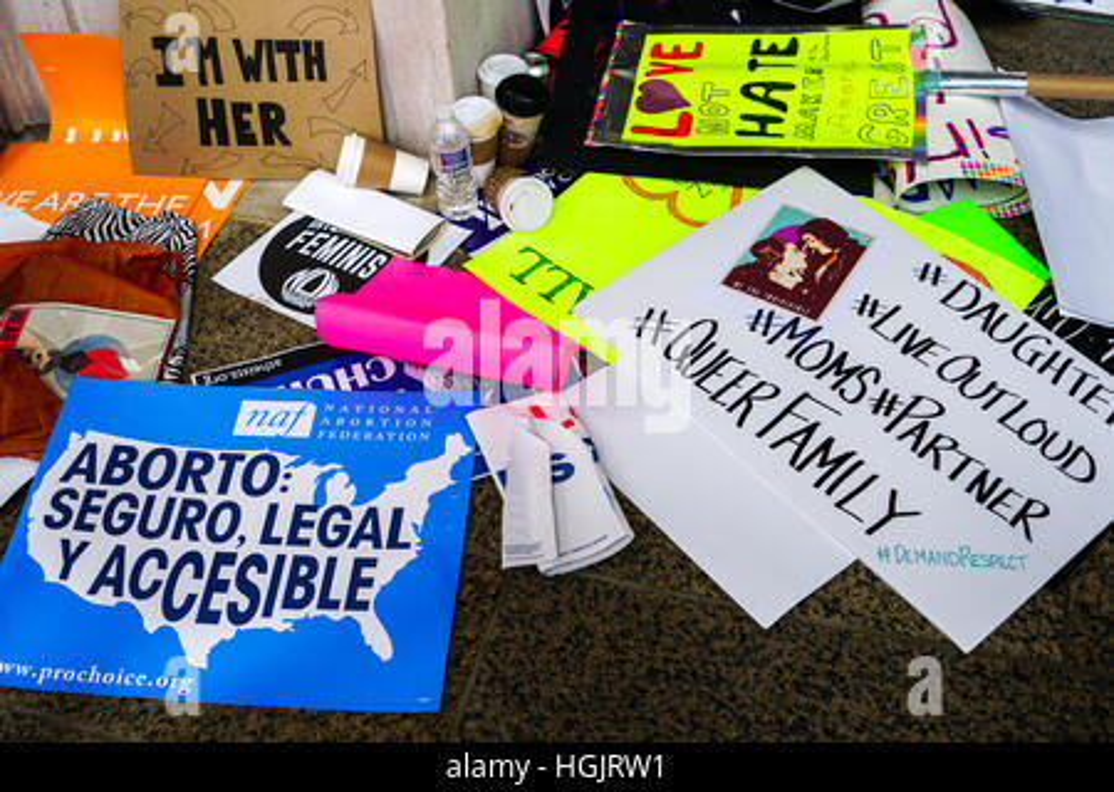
Question: What's the 3D distance the point at (1036,107) to the plastic water bottle @ (451,167)?
Answer: 98 cm

Question: What's the 3D distance the point at (602,194) to the green highlighter sign @ (766,92)?
Answer: 33 cm

Question: What's the 3D distance the point at (476,473) to the point at (783,149)?
Answer: 75 cm

Question: the depth at the point at (602,194)?
Answer: 187 cm

Question: Does the plastic water bottle fall at a range of less than 400 cm from the camera?
Answer: yes

Question: farther from camera: the point at (476,473) or the point at (783,149)?
Answer: the point at (783,149)

Question: is the camera less than 300 cm away from the green highlighter sign @ (766,92)
Answer: yes

